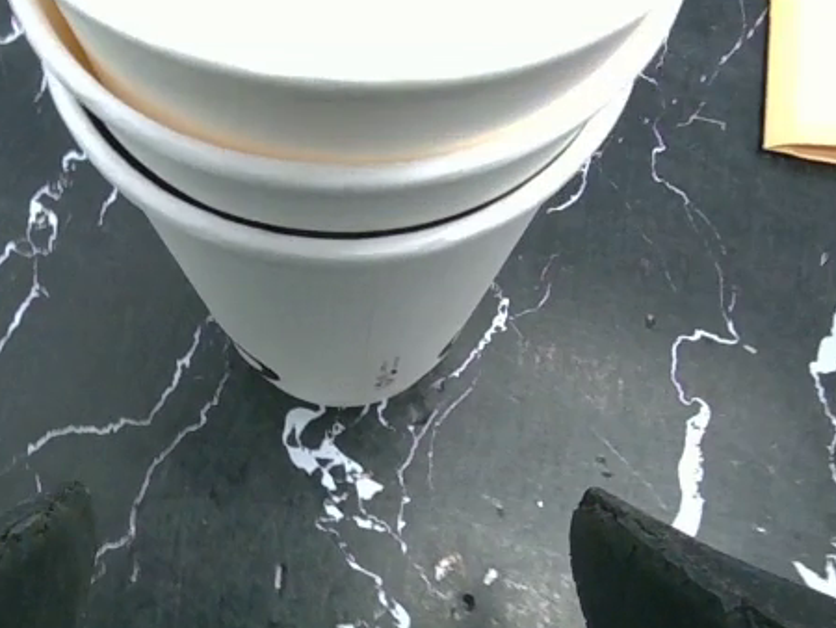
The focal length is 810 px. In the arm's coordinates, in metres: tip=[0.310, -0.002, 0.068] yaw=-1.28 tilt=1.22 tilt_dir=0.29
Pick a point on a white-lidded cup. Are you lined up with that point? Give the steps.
White-lidded cup: at (344, 311)
Going straight down, the gripper lands at: (336, 555)
Gap right in the picture: about 0.003 m
Gap up in the picture: about 0.024 m
Picture right, in the arm's axes = (cos(yaw), sin(yaw)) = (cos(-1.28), sin(-1.28)) = (0.287, -0.958)
Picture up, in the arm's axes = (-sin(yaw), cos(yaw)) = (0.958, 0.287)
Move = gap right * picture right + gap up * picture up = 0.003 * (0.287, -0.958) + 0.024 * (0.958, 0.287) = (0.024, 0.004) m
Target = tip + move = (0.310, -0.002) + (0.024, 0.004) = (0.334, 0.002) m
Distance to move = sqrt(0.024^2 + 0.004^2) = 0.024 m
Lined up (within 0.02 m)? 0.024 >= 0.02, so no
